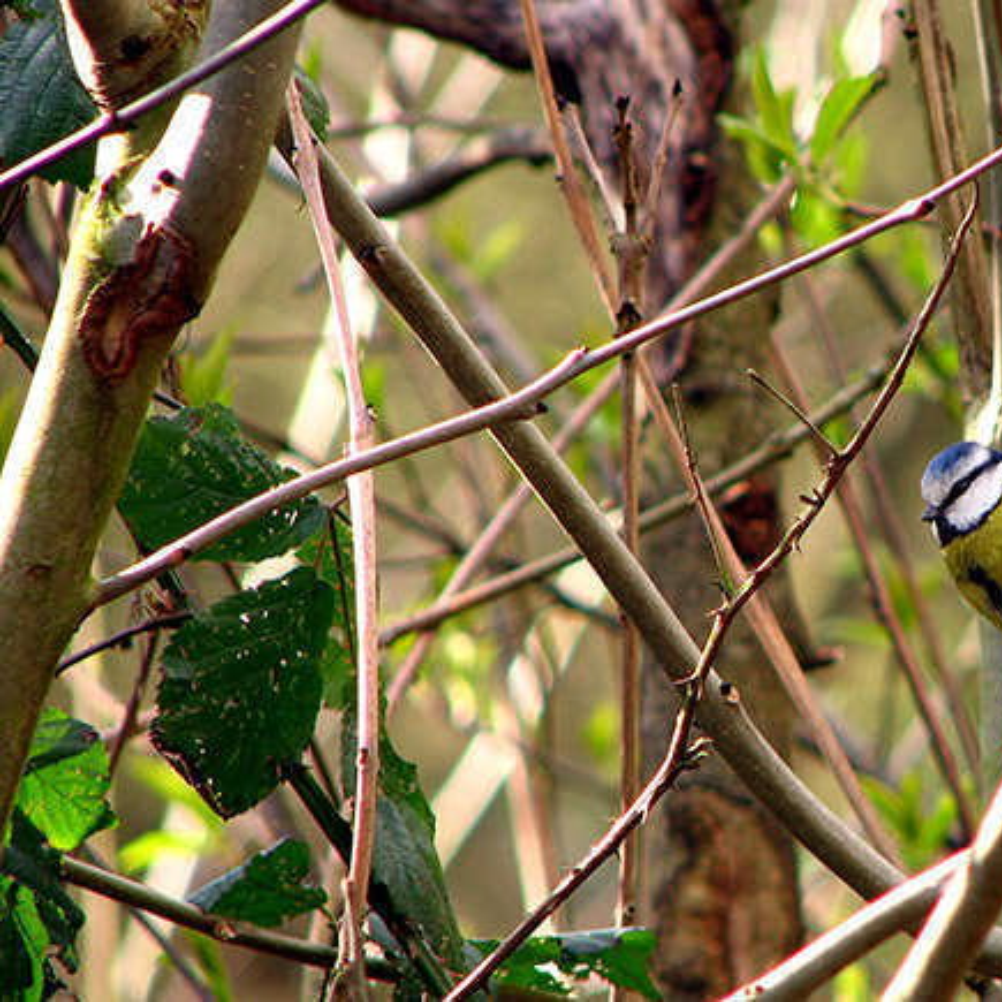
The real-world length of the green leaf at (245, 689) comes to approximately 8 cm.
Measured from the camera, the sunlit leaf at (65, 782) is 73 cm away.
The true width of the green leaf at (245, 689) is 5 cm.
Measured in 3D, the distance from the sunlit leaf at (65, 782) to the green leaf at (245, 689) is 6 cm.
